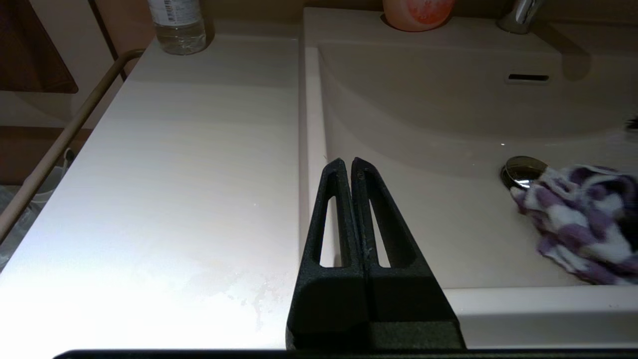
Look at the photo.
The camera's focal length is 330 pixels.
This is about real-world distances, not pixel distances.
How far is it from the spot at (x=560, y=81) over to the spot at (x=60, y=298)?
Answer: Best guess: 617 millimetres.
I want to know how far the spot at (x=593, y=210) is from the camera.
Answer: Maybe 336 millimetres.
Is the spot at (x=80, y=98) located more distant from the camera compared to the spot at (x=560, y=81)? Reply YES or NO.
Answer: YES.
